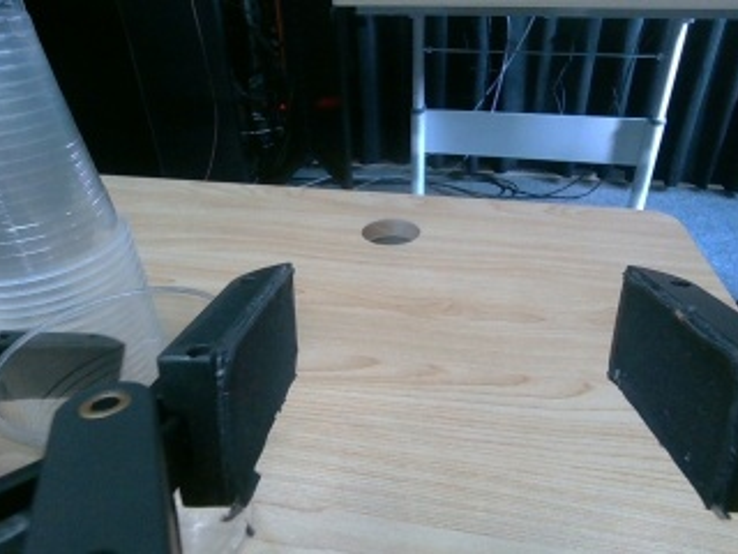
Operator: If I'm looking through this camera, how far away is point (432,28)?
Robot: 191 centimetres
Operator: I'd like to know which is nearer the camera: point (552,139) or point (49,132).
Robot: point (49,132)
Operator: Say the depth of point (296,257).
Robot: 40 centimetres
